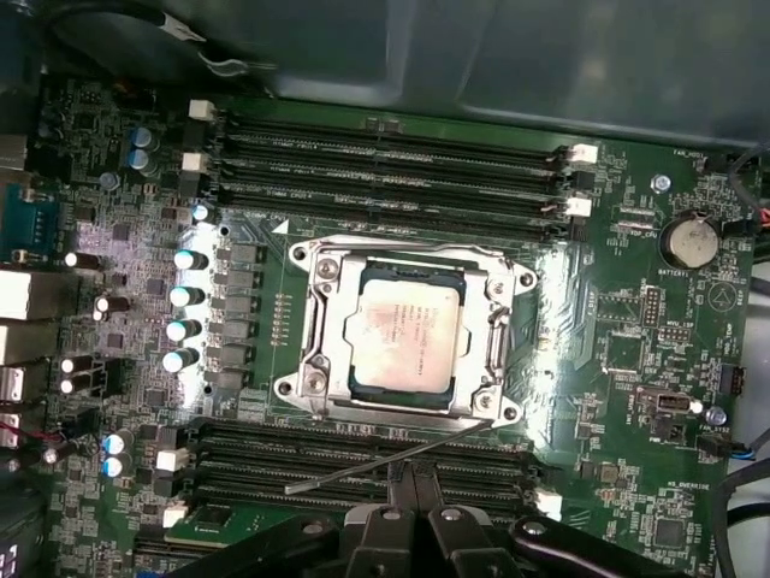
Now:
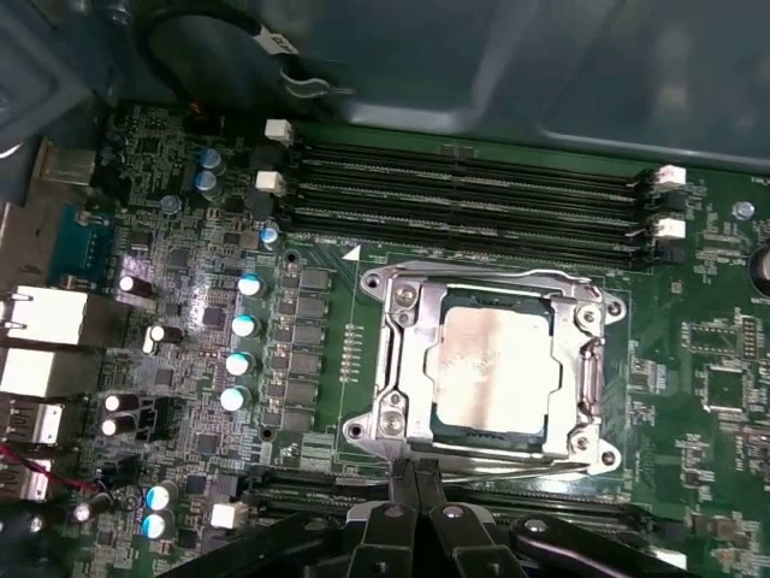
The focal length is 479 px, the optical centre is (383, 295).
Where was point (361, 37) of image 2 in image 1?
[265, 26]
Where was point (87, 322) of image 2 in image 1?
[34, 298]
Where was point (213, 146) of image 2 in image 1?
[146, 122]
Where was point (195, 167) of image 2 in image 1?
[130, 145]
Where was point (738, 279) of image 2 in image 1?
[648, 252]
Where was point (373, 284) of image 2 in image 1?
[300, 257]
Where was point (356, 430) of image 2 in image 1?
[286, 387]
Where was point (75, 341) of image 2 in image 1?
[23, 316]
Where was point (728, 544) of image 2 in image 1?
[611, 485]
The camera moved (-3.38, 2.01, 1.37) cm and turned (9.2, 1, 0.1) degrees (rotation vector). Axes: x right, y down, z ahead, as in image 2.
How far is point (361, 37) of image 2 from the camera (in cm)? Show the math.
Same point in image 1: (265, 26)
Lens distortion: small
With the camera's turn undone = (265, 26) rotated by (-9.2, -1, -0.1) degrees = (265, 119)
Shift in x = 265 - 361 = -96 px
Pixels from centre = 265 - 383 = -118 px
Depth = (focal length * move right - pixels from centre * move ahead) / shift = (479 * (-3.38) - (-118) * 1.37) / (-96) = (-1619.02 - (-161.66)) / (-96) = -1457.36 / (-96) = 15.2 cm
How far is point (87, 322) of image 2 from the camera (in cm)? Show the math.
Same point in image 1: (34, 298)
Lens distortion: small
With the camera's turn undone = (34, 298) rotated by (-9.2, -1, -0.1) degrees = (16, 377)
Shift in x = 16 - 87 = -71 px
Pixels from centre = 16 - 383 = -367 px
Depth = (focal length * move right - pixels from centre * move ahead) / shift = (479 * (-3.38) - (-367) * 1.37) / (-71) = (-1619.02 - (-502.79)) / (-71) = -1116.23 / (-71) = 15.7 cm
